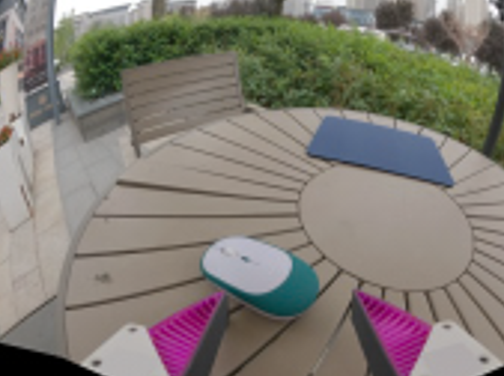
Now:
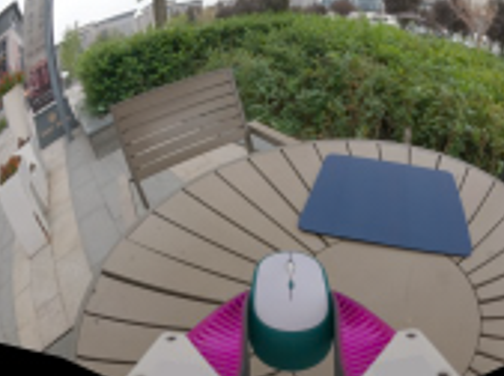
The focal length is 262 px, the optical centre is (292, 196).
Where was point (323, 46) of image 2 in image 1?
[314, 50]
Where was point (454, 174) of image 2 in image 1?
[434, 139]
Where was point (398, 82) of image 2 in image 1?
[383, 87]
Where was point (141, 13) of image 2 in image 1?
[136, 7]
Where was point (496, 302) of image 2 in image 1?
[482, 221]
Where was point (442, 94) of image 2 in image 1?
[425, 97]
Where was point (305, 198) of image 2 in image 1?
[310, 138]
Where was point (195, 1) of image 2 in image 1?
[189, 1]
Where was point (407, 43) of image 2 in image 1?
[395, 54]
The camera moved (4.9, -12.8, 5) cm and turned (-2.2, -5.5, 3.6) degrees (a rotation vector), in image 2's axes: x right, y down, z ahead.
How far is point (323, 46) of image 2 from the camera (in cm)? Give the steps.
In image 1: (314, 50)
Lens distortion: too large to triangulate
Depth ≈ 215.6 cm
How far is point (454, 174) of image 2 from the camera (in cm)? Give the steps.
In image 1: (434, 139)
Lens distortion: too large to triangulate
Depth ≈ 44.0 cm
